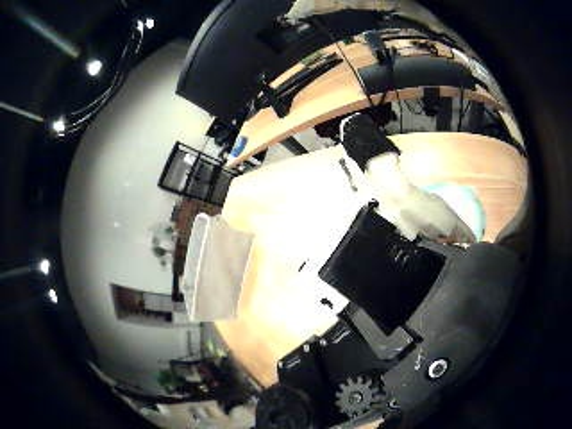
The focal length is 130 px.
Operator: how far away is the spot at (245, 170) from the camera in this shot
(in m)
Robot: 2.68
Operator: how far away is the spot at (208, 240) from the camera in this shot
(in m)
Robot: 0.33
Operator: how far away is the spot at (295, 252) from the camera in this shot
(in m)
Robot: 0.31
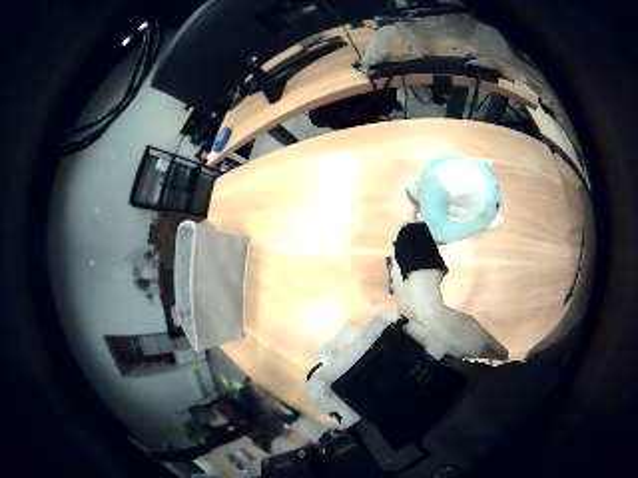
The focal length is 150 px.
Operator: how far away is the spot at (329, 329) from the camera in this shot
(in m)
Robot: 0.26
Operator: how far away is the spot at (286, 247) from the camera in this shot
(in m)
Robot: 0.34
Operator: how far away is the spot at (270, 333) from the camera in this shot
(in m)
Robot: 0.34
